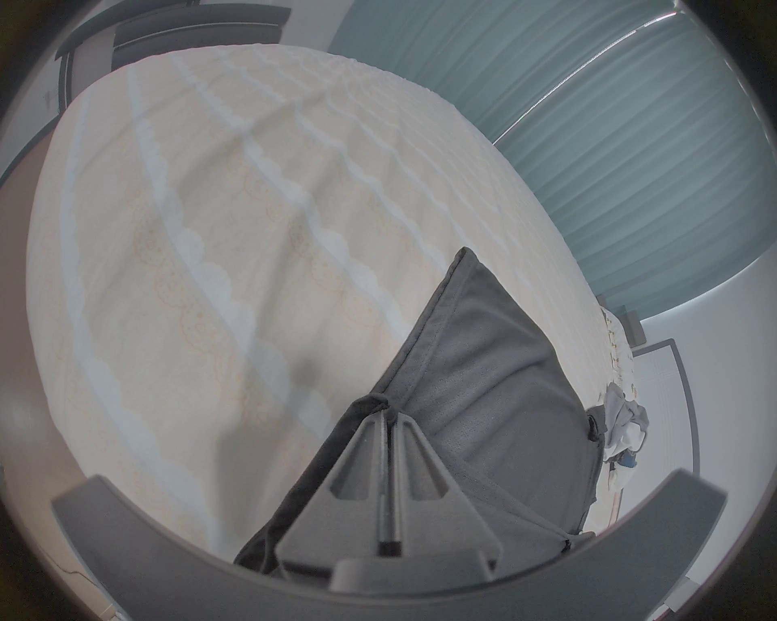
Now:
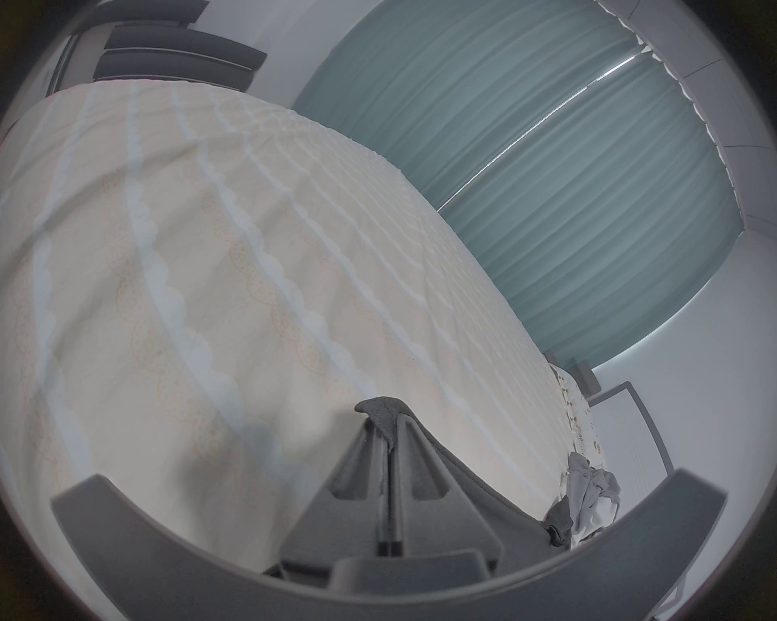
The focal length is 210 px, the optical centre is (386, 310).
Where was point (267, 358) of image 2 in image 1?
[426, 219]
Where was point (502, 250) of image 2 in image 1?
[559, 187]
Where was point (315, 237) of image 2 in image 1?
[424, 160]
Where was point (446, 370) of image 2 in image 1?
[516, 259]
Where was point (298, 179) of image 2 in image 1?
[395, 119]
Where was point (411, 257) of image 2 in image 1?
[483, 181]
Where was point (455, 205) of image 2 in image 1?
[510, 139]
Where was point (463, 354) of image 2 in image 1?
[526, 255]
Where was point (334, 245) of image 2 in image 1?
[436, 166]
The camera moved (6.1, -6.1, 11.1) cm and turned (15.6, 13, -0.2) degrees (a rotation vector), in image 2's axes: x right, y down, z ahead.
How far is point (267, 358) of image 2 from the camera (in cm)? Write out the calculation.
Same point in image 1: (426, 219)
Lens distortion: too large to triangulate
Depth: about 11.0 cm
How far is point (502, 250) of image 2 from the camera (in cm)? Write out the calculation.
Same point in image 1: (559, 187)
Lens distortion: too large to triangulate
Depth: about 123.5 cm
